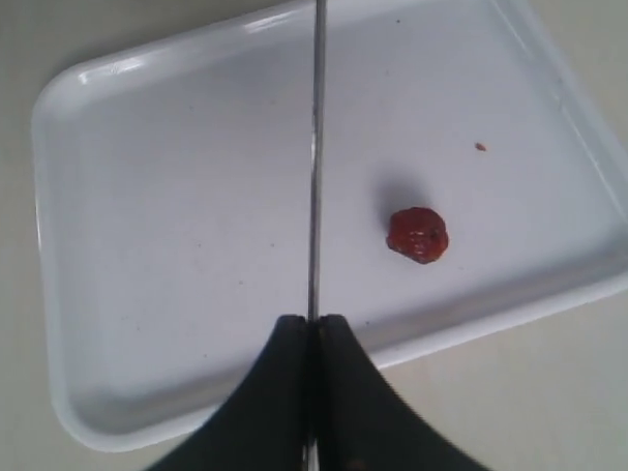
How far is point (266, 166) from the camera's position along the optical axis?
25.4 cm

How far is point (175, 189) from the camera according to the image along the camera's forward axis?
25.5 centimetres

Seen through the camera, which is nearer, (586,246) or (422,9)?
(586,246)

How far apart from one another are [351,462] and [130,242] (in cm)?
20.6

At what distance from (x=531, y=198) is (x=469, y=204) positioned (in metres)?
0.028

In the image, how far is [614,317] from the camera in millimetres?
216

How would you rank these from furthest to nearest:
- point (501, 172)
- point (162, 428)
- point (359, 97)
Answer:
point (359, 97) > point (501, 172) > point (162, 428)

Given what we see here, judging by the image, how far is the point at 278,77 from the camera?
273mm

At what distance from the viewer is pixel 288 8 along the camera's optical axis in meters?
0.283

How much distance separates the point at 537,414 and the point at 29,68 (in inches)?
12.37

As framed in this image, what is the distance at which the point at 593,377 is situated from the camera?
0.208 m

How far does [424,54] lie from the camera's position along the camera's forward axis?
0.268m

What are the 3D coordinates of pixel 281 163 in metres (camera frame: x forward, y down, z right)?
(0.254, -0.036, -0.016)

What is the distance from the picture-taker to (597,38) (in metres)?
0.263

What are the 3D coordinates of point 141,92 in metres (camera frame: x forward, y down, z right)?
(0.278, -0.079, -0.095)

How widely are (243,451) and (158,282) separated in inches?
7.22

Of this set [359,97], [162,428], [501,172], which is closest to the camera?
[162,428]

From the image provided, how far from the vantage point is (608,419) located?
0.203 m

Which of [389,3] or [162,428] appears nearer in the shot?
[162,428]

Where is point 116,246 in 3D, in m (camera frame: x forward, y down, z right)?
(0.247, 0.005, -0.096)

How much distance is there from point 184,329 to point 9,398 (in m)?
0.081

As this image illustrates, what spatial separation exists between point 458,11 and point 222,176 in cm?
15.7

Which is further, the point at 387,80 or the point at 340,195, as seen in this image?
the point at 387,80
